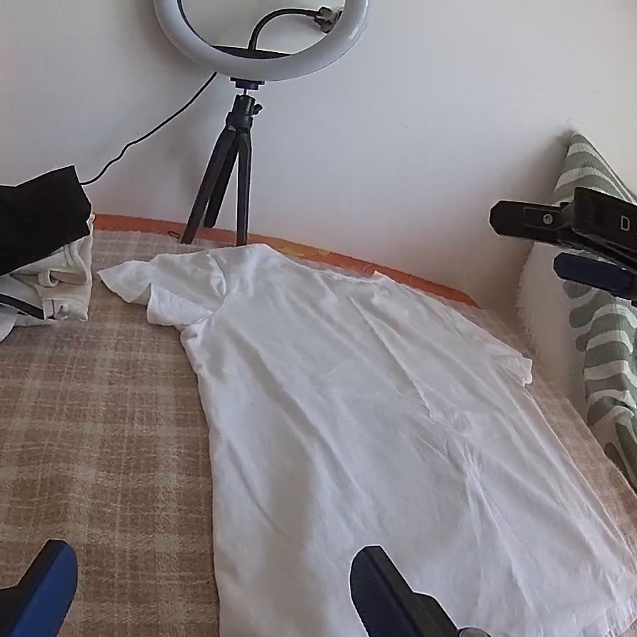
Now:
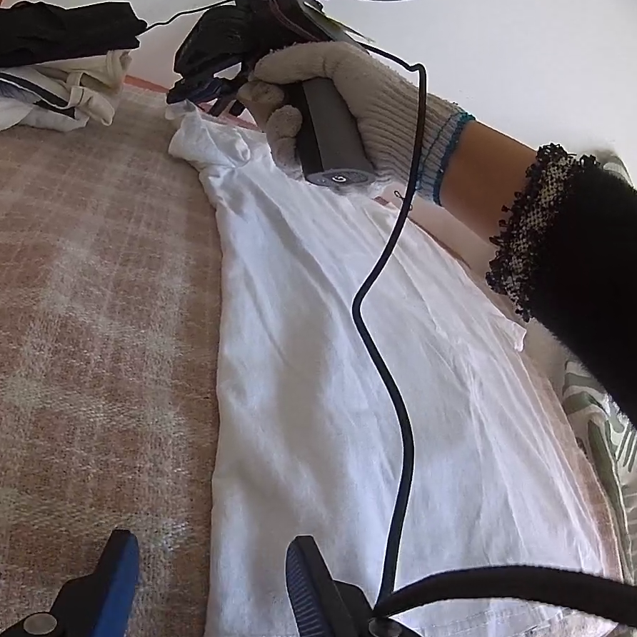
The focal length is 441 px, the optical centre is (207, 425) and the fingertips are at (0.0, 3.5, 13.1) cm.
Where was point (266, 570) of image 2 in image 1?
out of view
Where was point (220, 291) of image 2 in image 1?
[210, 474]
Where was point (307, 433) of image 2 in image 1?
[293, 592]
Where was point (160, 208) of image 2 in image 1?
[149, 395]
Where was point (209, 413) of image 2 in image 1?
[212, 594]
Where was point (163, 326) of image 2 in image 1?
[167, 526]
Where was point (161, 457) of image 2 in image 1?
out of view
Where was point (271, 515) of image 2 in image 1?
out of view
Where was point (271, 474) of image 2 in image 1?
out of view
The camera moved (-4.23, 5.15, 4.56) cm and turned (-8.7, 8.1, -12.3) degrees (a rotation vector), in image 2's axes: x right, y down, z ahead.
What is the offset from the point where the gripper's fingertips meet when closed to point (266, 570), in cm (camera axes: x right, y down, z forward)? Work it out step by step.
Same point in image 1: out of view, so can't triangulate
Estimated depth ≈ 13.7 cm
Right of the camera ≈ 1.9 cm
Down from the camera ≈ 4.7 cm
From the fingertips = (right, down, depth) - fingertips = (1.9, 4.7, 13.7) - (0.0, 3.5, 13.1) = (1.9, 1.2, 0.6) cm
If I closed now, would that point be between the fingertips? maybe
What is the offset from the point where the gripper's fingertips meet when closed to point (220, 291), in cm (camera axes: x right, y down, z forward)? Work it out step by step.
Same point in image 1: (210, 474)
Lens distortion: small
Without the rotation = (210, 474) rotated by (8.7, -8.1, 12.3) degrees = (144, 400)
Shift in y = 400 - 291 = 109 px
Pixels from centre = 400 - 425 = -25 px
Depth = (focal length · move down - pixels from centre · move ahead) / shift = (441 · 5.15 - (-25) · 4.56) / 109 = (2271.15 - (-114)) / 109 = 2385.15 / 109 = 21.9 cm
Right of the camera ≈ 0.7 cm
Down from the camera ≈ -6.9 cm
From the fingertips = (right, down, depth) - fingertips = (0.7, -6.9, 21.9) - (0.0, 3.5, 13.1) = (0.7, -10.4, 8.8) cm
If I closed now, would that point be between the fingertips? no
